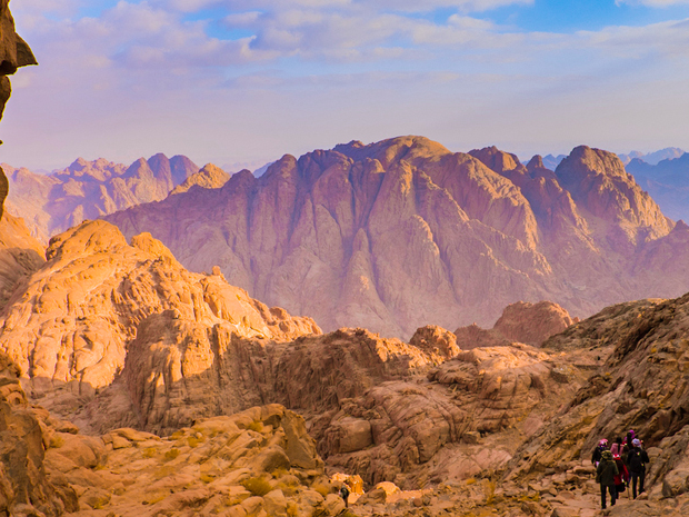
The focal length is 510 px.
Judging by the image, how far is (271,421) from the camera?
24.2m

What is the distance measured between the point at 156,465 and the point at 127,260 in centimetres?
6456

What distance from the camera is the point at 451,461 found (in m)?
33.8

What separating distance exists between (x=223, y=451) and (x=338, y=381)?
103ft

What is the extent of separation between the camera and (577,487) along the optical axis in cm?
1727

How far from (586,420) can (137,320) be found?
61.5m

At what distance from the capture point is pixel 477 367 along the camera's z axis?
141ft

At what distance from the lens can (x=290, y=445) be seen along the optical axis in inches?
913

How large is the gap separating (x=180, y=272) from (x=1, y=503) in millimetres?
70437

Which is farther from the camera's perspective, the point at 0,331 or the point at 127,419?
the point at 0,331

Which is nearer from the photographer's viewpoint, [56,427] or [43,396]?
[56,427]

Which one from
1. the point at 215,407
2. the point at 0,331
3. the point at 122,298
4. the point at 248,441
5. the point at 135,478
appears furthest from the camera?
the point at 122,298

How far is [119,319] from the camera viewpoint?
69830 millimetres

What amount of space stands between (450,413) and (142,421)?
29.8m

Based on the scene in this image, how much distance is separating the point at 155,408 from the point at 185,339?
825 cm

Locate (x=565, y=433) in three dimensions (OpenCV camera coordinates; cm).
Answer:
(950, 752, 2257)

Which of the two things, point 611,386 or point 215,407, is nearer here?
point 611,386

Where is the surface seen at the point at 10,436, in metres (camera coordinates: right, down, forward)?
(-6.97, 3.71, 10.60)

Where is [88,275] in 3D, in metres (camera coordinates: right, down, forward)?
(-36.20, 2.34, 71.73)

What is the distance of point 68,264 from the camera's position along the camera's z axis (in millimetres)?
72801

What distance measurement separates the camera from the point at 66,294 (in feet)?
222

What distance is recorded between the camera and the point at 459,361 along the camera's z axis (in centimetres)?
4617

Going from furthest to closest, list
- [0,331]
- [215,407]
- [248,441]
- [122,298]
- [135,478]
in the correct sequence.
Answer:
[122,298] > [0,331] > [215,407] > [248,441] > [135,478]
